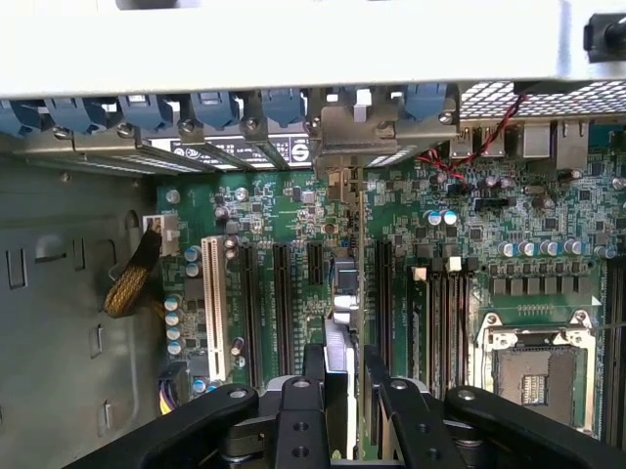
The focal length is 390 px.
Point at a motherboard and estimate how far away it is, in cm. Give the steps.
Location: (472, 277)
Endpoints: (163, 280), (606, 280)
Span in the image = 606 - 163 = 443 px
Physical span ≈ 27.4 cm
Distance = focal length * physical span / span in the image = 390 * 27.4 / 443 = 24.1 cm
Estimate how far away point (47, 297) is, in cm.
14.8
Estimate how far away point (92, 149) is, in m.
0.123
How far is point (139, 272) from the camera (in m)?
0.171
